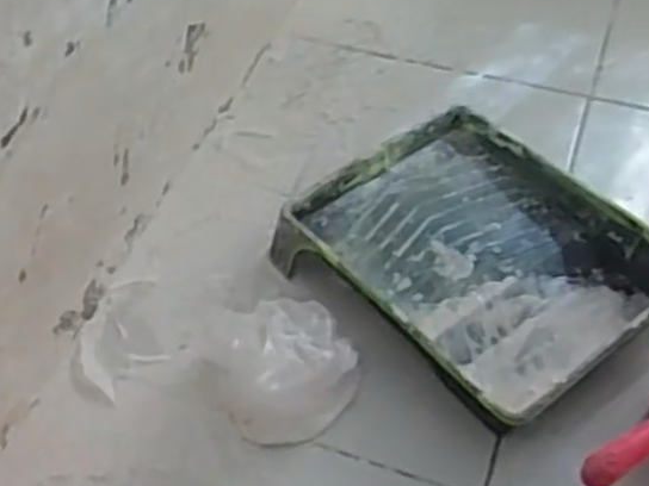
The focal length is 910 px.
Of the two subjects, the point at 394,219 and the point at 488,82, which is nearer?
the point at 394,219

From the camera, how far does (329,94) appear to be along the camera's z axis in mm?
1189

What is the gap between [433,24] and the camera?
1.264 meters

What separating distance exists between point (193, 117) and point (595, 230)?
476 mm

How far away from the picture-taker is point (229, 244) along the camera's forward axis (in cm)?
102.8

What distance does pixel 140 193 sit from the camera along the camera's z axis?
996 millimetres

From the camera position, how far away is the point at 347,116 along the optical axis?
3.812 ft

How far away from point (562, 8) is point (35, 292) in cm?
84.7

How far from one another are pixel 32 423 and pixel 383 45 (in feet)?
2.294

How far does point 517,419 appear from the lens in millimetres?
807

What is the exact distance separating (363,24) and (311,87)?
5.79 inches

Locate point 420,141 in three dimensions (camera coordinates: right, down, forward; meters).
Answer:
(0.109, -0.116, 1.054)

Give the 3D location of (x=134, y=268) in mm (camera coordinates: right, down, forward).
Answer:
(-210, 28, 989)

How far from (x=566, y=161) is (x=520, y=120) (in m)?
0.096

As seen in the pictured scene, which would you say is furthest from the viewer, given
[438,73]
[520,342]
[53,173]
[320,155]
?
[438,73]

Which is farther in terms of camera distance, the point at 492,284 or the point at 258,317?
the point at 492,284

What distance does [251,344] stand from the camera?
0.811 meters

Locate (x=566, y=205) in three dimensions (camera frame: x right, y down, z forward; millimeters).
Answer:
(260, -40, 1011)

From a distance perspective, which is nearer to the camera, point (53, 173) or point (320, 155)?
point (53, 173)

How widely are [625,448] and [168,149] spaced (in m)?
0.588

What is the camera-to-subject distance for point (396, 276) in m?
0.950

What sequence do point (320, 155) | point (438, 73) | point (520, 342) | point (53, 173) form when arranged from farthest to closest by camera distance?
point (438, 73), point (320, 155), point (520, 342), point (53, 173)

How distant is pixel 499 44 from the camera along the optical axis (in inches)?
50.31
